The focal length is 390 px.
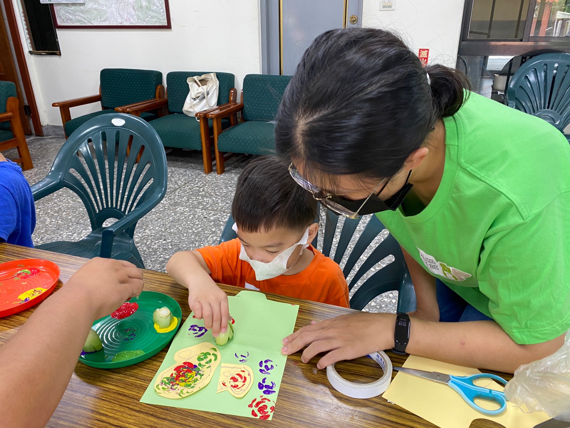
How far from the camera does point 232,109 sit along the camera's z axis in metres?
3.64

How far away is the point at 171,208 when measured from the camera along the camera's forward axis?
293cm

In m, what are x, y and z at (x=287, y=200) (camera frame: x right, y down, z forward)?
(0.01, -0.03, 0.95)

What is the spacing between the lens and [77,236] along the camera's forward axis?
2527mm

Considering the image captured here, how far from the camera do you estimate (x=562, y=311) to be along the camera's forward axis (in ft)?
2.08

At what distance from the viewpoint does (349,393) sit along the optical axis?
24.9 inches

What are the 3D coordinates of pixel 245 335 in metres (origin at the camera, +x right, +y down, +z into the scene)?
(-0.08, 0.24, 0.77)

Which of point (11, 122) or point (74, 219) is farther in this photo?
point (11, 122)

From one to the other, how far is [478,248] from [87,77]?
4920 millimetres

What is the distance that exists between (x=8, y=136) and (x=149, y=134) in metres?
2.75

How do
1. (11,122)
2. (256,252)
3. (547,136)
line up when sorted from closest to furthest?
(547,136), (256,252), (11,122)

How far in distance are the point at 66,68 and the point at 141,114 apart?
134 centimetres

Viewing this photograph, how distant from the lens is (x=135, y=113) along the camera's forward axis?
146 inches

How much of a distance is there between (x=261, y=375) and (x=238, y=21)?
3788mm

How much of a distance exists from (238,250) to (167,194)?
2.28 metres

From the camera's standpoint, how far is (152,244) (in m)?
2.44

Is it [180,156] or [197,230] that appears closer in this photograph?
[197,230]

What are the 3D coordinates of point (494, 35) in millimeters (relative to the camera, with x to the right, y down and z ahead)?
(1766, -1500, 3305)

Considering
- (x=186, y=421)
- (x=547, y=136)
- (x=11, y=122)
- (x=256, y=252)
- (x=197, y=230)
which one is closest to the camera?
(x=186, y=421)

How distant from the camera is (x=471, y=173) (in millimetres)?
662

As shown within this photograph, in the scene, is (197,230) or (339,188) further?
(197,230)

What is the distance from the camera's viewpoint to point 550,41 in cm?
317

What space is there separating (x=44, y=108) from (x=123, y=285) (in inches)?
202
